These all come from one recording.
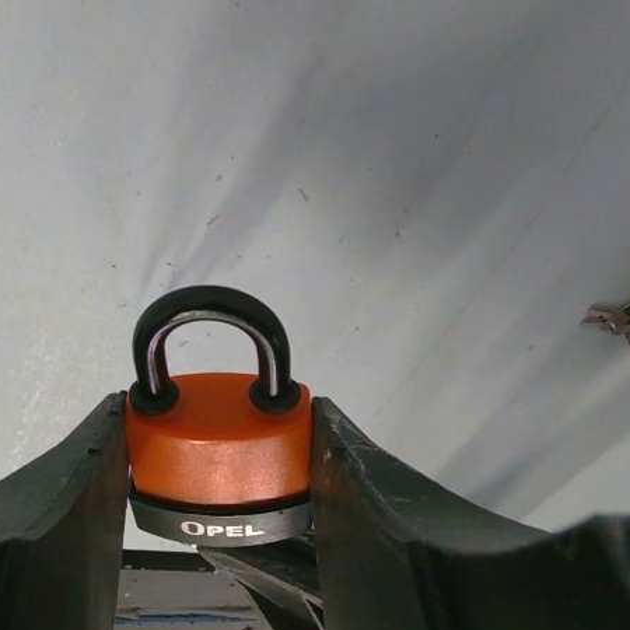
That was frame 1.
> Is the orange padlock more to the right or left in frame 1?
left
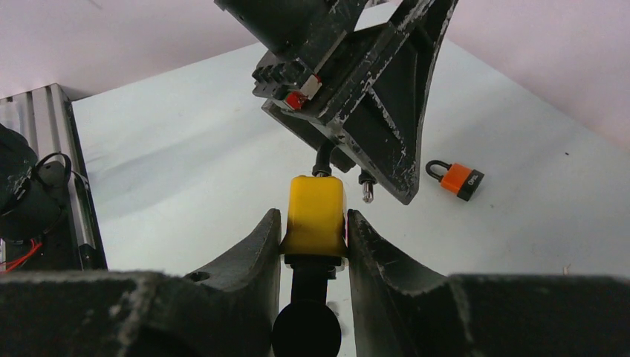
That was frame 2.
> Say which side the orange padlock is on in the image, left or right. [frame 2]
right
